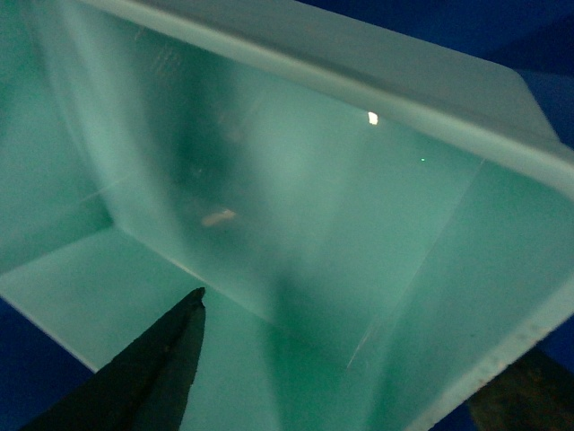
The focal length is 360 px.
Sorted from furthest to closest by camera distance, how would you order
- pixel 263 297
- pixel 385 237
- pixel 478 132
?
pixel 263 297 → pixel 385 237 → pixel 478 132

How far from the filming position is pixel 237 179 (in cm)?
24.1

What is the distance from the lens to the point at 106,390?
64 millimetres

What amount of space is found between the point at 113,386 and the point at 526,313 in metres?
0.076

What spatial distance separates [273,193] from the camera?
23.2 centimetres

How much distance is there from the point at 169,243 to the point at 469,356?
27.0cm

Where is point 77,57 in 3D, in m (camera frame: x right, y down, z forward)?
(-0.140, -0.107, 0.230)

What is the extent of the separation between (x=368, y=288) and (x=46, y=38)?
10.20 inches

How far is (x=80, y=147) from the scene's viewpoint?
28.6 centimetres

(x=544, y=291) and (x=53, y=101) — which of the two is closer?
(x=544, y=291)

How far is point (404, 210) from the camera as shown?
0.195 m

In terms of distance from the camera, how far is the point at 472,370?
0.076 m

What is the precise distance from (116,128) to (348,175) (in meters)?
0.179

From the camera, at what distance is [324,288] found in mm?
245

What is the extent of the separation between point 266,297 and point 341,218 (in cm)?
10.0

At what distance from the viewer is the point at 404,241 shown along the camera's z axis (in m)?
0.205

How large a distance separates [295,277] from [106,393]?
194 millimetres

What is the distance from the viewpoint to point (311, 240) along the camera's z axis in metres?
0.234

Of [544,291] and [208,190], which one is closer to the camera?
[544,291]

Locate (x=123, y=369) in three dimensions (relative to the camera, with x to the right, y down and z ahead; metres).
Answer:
(-0.033, 0.029, 0.069)

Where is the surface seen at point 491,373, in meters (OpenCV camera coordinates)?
(0.041, 0.032, 0.073)

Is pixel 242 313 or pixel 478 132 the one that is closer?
pixel 478 132

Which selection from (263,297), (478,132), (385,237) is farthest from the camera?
(263,297)
